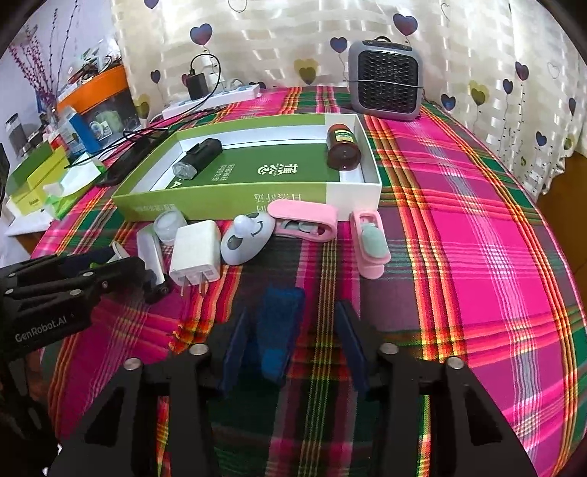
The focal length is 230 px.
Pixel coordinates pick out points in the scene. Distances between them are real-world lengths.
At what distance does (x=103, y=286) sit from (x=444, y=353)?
7.99 inches

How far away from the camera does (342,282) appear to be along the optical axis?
5.38 inches

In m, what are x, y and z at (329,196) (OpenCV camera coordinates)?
(0.024, -0.028, 0.152)

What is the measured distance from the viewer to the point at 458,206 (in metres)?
0.17

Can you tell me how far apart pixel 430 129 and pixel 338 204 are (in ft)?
0.91

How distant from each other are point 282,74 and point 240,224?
0.54 m

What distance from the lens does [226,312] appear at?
0.424 feet

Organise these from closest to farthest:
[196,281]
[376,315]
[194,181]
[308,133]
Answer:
1. [376,315]
2. [196,281]
3. [194,181]
4. [308,133]

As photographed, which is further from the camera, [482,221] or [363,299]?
[482,221]

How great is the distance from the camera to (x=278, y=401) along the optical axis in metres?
0.09

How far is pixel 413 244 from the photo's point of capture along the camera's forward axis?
0.15 meters

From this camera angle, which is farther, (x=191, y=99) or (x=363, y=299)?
(x=191, y=99)

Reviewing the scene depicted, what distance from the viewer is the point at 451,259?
0.14m

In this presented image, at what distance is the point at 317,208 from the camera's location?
0.15 metres

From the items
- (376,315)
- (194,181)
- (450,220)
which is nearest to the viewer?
(376,315)

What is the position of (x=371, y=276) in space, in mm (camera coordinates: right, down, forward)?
(48, 23, 136)

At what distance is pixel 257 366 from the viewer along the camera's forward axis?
0.10m

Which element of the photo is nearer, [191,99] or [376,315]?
[376,315]

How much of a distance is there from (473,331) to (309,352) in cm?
10.2

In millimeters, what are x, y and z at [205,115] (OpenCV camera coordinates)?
(-184, -260, 413)

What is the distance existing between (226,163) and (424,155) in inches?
9.03

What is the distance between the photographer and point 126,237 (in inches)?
7.28

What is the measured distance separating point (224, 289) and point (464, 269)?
0.543ft
